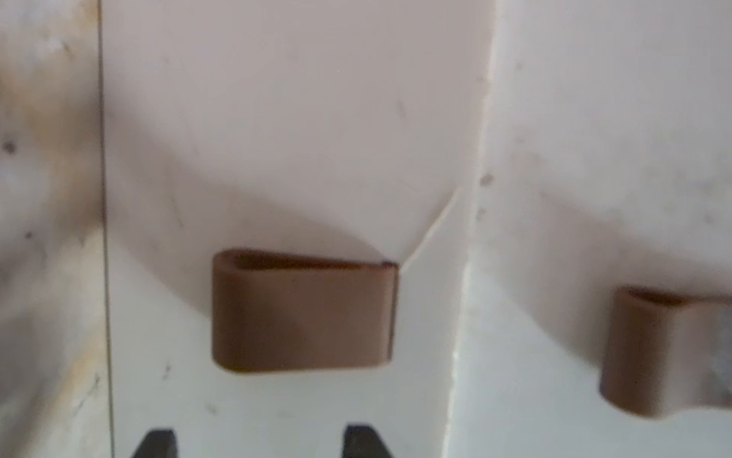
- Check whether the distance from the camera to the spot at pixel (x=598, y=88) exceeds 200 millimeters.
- no
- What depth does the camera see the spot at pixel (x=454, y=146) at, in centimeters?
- 10.0 centimeters
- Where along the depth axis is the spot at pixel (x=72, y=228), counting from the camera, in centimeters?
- 8.8 centimeters
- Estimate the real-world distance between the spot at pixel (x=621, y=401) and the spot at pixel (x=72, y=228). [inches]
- 4.2 inches
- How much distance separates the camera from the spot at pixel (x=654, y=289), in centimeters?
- 11.1 centimeters
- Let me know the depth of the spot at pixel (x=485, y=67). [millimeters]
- 96 millimeters
